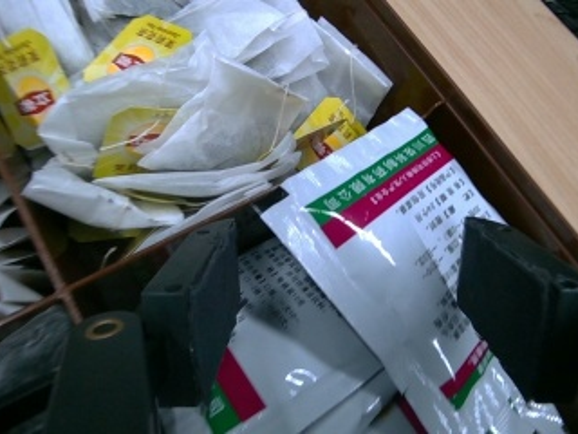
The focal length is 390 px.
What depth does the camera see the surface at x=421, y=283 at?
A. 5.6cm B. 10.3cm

B.

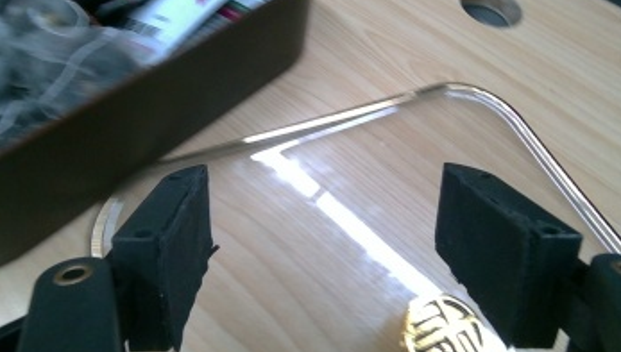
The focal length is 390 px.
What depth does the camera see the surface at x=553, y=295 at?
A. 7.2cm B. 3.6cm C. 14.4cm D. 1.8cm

A.

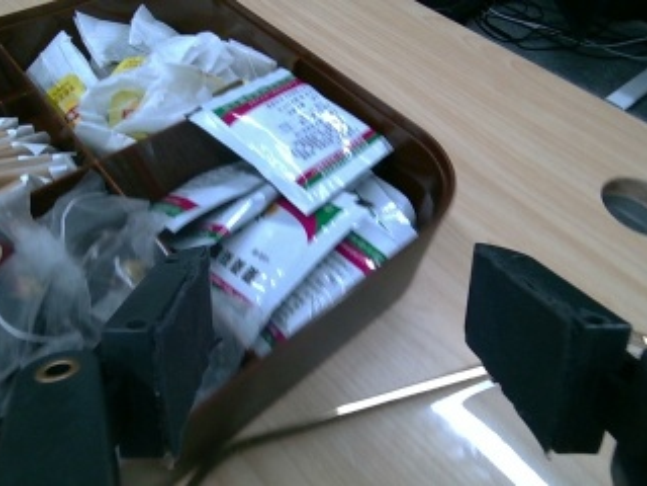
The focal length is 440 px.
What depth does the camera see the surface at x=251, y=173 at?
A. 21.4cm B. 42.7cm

A.

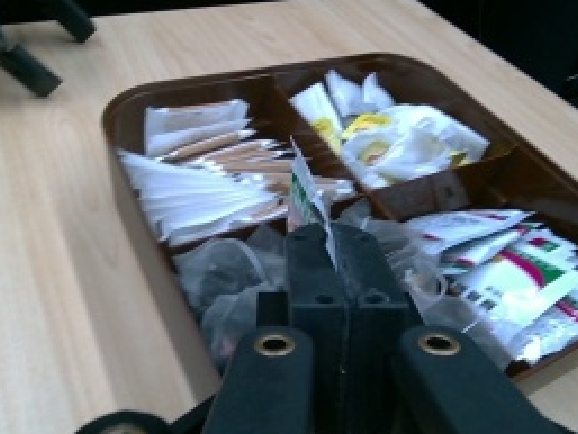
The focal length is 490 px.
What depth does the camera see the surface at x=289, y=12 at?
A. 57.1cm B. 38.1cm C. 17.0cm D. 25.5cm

A.

